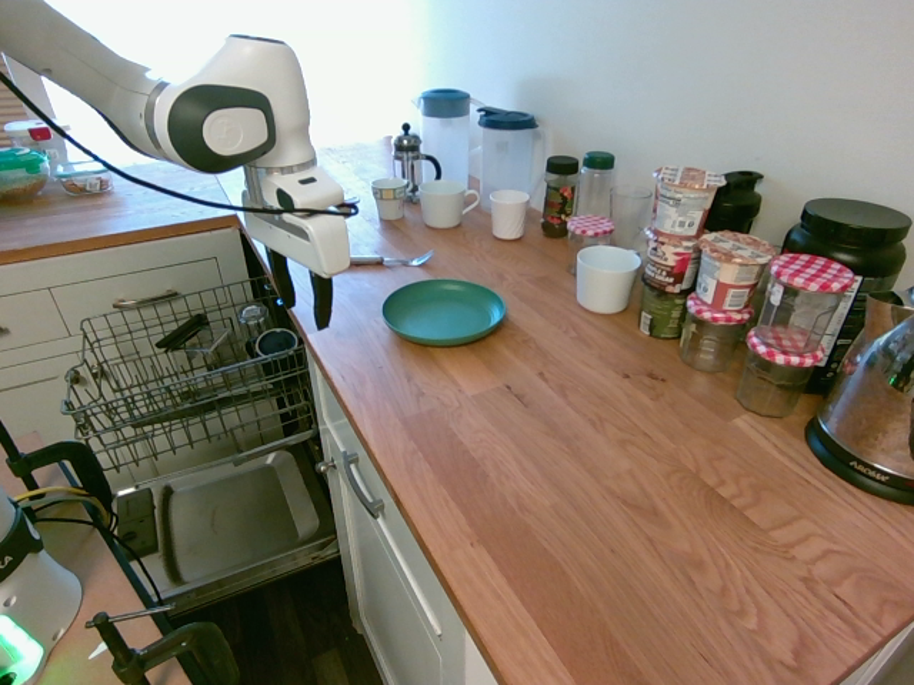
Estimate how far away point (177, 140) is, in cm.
53.8
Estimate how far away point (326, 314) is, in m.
0.744
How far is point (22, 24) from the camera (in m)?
0.480
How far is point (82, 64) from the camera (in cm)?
54.4
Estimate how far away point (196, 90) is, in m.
0.533
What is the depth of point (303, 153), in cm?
64.5
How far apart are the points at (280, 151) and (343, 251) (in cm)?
13.1
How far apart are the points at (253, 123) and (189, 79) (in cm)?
6.8
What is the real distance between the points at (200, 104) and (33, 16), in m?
0.149
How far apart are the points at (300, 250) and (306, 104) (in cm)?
16.8
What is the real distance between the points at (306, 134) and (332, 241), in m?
0.128
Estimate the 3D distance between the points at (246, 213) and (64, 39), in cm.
27.0
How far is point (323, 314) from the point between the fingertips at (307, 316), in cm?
5.6
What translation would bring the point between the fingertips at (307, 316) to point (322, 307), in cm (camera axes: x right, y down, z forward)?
3.4, -0.9, -5.4
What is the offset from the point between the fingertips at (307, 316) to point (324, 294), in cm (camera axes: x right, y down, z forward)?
3.9, -2.5, -6.3
